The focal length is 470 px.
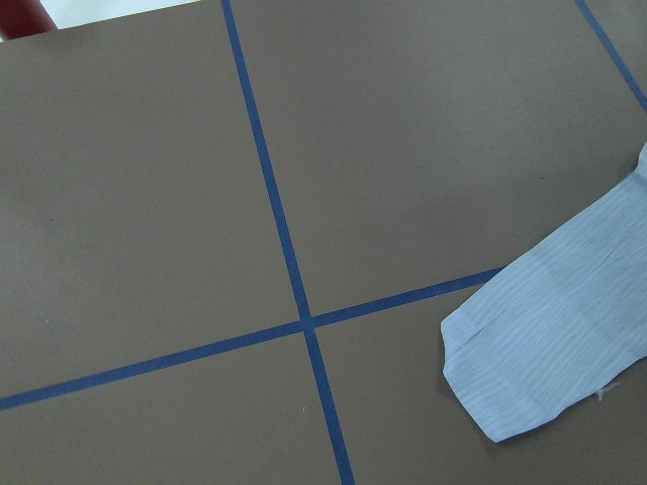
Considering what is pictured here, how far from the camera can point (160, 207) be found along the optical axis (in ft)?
1.47

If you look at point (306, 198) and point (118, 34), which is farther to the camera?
point (118, 34)

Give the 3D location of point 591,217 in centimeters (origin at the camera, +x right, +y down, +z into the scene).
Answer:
(25.0, -2.6, 43.8)

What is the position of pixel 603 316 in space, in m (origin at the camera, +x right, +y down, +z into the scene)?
(0.241, 0.062, 0.405)

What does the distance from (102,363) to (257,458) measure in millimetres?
153

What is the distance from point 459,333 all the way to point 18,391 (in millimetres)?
371

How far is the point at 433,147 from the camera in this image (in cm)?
47.0

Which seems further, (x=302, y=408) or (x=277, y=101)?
(x=277, y=101)

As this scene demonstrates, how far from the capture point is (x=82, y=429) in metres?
0.38

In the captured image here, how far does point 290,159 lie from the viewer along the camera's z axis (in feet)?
1.53

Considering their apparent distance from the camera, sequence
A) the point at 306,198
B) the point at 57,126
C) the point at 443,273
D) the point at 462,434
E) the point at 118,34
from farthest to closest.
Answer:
1. the point at 118,34
2. the point at 57,126
3. the point at 306,198
4. the point at 443,273
5. the point at 462,434

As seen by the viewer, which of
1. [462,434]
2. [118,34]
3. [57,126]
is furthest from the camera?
[118,34]

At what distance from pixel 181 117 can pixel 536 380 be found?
414 mm

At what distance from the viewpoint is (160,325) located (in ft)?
1.34

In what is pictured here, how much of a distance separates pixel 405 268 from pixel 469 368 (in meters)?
0.10

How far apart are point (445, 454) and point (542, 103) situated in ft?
1.17

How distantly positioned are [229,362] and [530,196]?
0.32m

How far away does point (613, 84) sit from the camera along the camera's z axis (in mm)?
495

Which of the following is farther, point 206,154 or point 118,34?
point 118,34

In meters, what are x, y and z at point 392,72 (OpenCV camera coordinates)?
(0.073, -0.185, 0.503)

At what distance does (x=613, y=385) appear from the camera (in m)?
0.39

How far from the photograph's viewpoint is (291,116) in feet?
1.59

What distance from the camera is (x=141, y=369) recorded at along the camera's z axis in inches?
15.54
